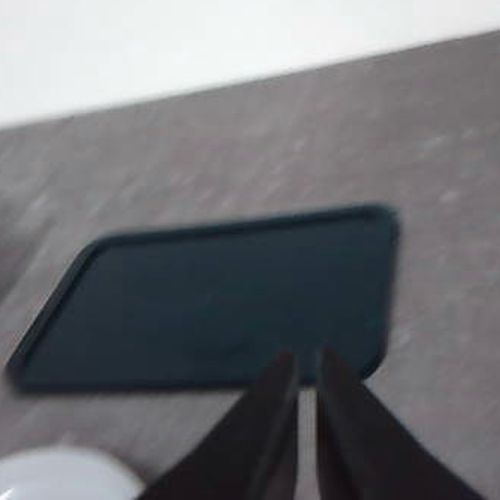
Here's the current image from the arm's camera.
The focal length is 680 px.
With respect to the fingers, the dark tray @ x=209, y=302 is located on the left.
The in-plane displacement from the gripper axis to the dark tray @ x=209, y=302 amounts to 6.6 cm left and 16.1 cm down.
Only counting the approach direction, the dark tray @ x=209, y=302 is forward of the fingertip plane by 31.4 cm.
